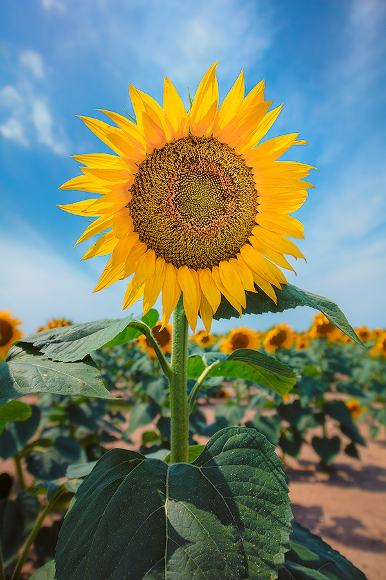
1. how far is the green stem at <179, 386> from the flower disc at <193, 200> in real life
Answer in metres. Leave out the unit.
0.185
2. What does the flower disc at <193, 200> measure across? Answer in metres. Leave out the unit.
0.233
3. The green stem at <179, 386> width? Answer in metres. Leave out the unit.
0.017
